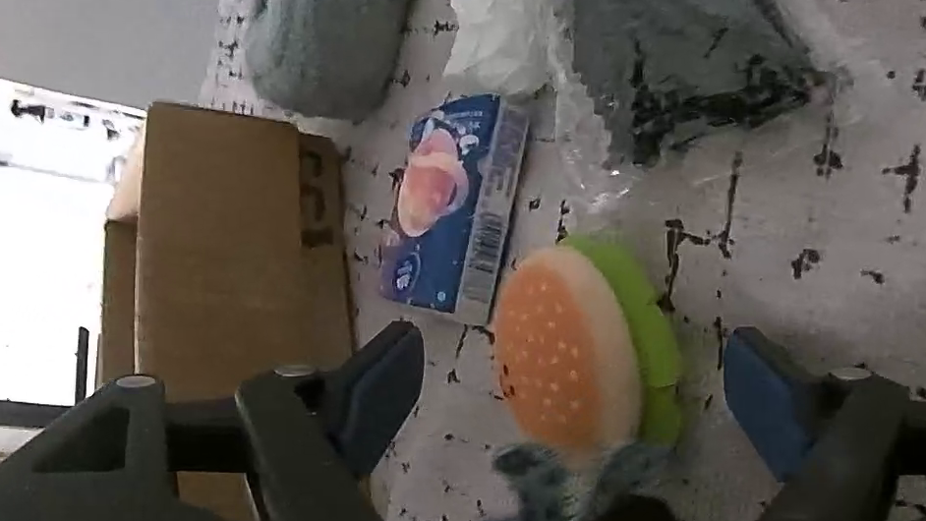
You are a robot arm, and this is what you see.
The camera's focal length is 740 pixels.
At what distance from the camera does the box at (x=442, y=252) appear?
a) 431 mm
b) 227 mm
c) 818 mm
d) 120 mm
b
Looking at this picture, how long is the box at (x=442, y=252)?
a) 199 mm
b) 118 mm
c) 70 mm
c
